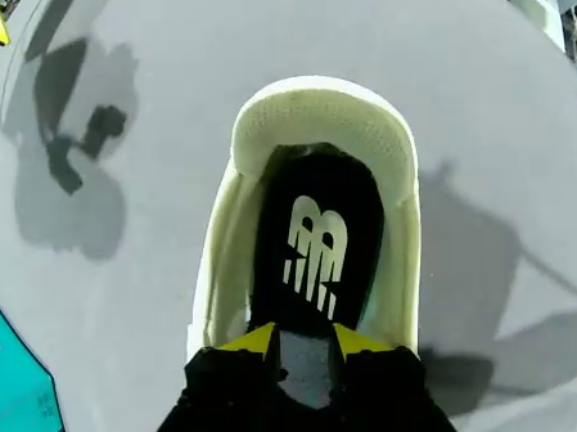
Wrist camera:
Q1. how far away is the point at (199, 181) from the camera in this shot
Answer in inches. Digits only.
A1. 7.0

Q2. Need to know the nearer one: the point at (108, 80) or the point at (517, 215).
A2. point at (517, 215)

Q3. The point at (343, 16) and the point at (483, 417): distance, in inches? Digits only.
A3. 15.3

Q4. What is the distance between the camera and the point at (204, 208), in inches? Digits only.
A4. 7.0

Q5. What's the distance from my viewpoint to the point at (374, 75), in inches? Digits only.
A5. 6.5

